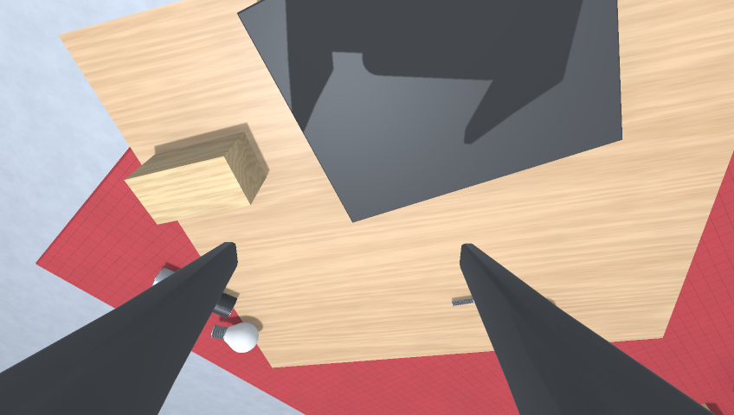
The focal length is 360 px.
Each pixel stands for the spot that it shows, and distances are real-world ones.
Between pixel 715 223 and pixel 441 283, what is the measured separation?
0.190 metres

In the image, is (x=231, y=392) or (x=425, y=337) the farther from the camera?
(x=231, y=392)

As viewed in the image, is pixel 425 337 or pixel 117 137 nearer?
pixel 425 337

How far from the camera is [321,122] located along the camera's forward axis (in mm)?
191

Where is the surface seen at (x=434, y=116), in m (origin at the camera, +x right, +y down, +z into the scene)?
(0.034, -0.047, 0.185)

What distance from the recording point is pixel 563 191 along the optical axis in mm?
239

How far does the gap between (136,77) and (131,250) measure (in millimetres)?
149

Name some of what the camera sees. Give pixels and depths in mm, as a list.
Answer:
- box (441, 88): 177 mm
- bulb (237, 335): 319 mm
- block (198, 179): 210 mm

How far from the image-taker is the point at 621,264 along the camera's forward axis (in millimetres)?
272

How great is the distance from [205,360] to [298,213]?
1.886 meters

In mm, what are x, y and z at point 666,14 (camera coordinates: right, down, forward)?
(148, -96, 179)

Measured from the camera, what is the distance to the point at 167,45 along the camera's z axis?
0.658 feet

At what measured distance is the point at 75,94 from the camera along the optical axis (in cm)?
104.7

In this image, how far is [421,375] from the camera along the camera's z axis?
374mm

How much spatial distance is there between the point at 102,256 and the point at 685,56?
1.374ft

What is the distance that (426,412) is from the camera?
16.42 inches

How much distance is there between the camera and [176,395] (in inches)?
79.94
